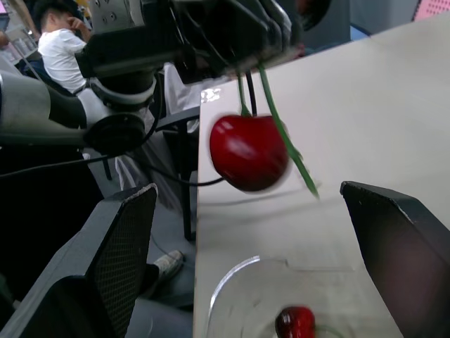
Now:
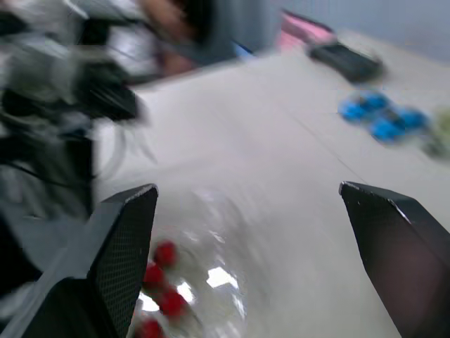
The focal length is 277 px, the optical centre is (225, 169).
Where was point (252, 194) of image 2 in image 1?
out of view
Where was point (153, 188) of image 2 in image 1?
on the gripper
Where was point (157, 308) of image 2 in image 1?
out of view
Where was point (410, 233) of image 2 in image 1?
on the gripper
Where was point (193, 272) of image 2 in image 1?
out of view
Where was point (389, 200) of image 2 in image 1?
on the gripper
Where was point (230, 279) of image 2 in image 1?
out of view
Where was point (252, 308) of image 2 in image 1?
out of view
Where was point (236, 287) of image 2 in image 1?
out of view
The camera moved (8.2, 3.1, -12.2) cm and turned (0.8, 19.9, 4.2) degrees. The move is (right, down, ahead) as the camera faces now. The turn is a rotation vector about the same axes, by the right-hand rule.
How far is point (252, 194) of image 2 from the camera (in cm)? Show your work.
Match in image 1: out of view, so can't triangulate
Estimated depth ~ 39.4 cm
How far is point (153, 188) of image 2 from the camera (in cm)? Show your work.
Match in image 1: it moves with the camera, so can't triangulate
Estimated depth ~ 10.1 cm
